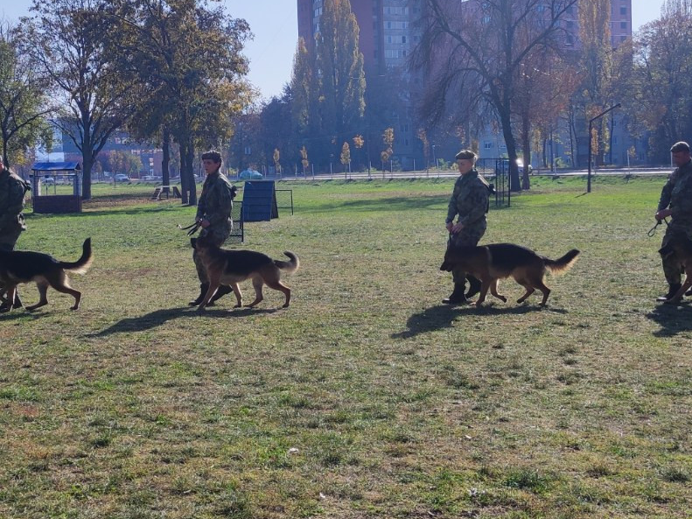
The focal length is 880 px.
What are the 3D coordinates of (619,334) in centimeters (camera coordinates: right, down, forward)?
(290, 80, 936)

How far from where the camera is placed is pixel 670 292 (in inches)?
449

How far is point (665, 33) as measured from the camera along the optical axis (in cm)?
7367

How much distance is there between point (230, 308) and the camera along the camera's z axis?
39.2 feet

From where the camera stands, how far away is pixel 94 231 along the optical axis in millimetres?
27131

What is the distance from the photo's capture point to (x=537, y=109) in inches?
2099

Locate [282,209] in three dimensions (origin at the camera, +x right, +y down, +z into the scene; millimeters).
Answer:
(-2637, -2062, 36447)

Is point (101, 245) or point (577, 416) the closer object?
point (577, 416)

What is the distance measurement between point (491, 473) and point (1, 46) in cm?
4695

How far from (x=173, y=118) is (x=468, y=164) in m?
32.5

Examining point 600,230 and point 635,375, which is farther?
point 600,230

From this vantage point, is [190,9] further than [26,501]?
Yes

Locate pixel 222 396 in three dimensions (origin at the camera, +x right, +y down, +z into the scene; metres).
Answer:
(-1.00, 1.10, 7.17)

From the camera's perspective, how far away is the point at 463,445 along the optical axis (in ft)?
19.0

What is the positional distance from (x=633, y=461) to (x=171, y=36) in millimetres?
41021

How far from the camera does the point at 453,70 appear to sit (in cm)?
4394

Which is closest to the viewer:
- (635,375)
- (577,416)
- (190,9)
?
(577,416)

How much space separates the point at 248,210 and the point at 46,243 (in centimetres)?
760

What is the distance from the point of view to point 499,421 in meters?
6.32

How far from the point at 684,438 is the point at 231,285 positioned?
7.29 m

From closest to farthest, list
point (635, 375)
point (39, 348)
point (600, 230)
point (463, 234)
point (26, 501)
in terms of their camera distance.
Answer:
point (26, 501)
point (635, 375)
point (39, 348)
point (463, 234)
point (600, 230)

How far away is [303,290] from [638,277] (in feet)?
16.8

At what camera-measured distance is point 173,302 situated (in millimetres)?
12420
